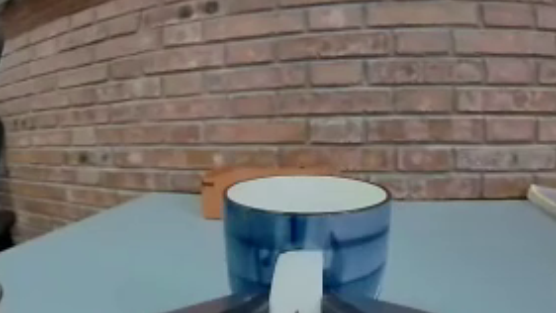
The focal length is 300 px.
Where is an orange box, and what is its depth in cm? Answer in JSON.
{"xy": [214, 183], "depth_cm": 50.5}
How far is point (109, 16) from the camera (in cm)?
70.7
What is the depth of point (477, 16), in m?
0.514
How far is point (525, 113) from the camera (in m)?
0.513
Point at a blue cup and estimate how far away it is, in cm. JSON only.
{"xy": [272, 214], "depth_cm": 11.2}
